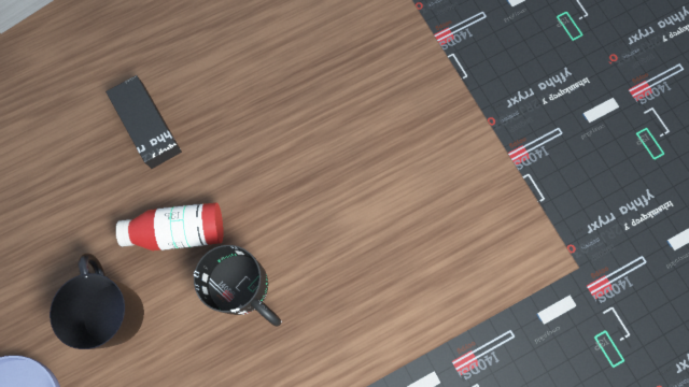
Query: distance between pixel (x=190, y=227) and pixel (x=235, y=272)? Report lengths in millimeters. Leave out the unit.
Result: 76
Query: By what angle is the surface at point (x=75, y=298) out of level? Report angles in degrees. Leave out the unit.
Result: 86
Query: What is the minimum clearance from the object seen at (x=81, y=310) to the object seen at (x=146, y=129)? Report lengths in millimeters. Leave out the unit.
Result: 121
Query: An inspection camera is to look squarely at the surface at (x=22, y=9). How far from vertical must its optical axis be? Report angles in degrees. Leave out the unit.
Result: 90
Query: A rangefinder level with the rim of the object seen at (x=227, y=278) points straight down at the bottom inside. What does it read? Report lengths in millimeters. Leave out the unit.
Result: 65
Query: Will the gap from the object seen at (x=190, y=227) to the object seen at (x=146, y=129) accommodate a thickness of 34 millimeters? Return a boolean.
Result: True
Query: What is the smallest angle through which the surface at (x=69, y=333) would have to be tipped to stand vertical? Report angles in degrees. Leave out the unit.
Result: 2
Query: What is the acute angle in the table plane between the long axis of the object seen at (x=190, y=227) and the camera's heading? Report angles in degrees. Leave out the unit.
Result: 85
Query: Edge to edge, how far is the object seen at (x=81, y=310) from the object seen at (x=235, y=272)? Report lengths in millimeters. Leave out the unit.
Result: 73
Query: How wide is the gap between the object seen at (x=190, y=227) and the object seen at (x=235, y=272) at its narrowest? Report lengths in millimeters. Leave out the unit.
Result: 14
